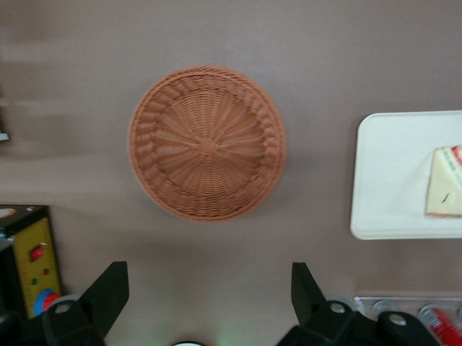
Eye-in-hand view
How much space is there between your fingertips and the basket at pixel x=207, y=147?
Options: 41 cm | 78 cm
41 cm
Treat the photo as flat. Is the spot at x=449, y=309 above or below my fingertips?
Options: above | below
below
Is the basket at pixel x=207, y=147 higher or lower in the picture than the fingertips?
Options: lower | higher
higher
